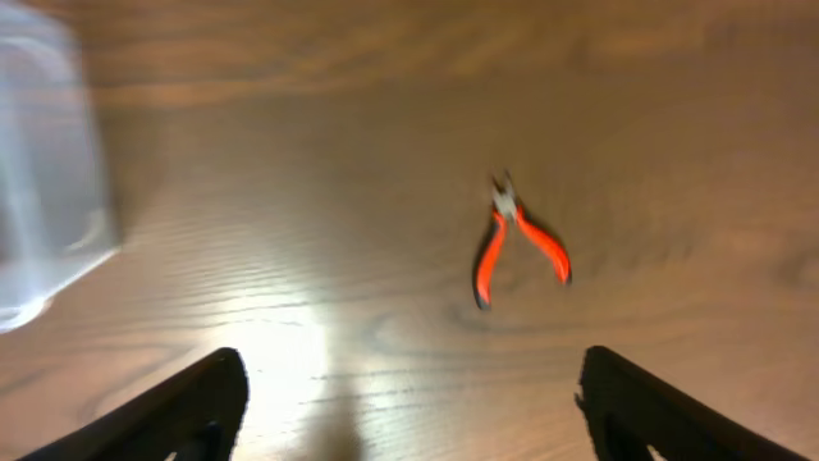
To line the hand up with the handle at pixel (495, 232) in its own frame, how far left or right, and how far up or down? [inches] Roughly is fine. To line the gripper up with the handle at pixel (495, 232) in its own frame, it should move 3 in right and 3 in down.
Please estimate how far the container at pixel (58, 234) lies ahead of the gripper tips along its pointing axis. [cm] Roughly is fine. 20 cm from the fingertips.
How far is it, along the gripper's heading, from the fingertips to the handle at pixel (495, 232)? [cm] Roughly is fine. About 23 cm, forward only.
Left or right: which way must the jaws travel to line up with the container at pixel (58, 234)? Should be left.
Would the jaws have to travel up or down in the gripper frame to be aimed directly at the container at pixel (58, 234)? In gripper coordinates, the vertical direction toward the container at pixel (58, 234) is down.
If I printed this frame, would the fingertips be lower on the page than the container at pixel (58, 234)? Yes.
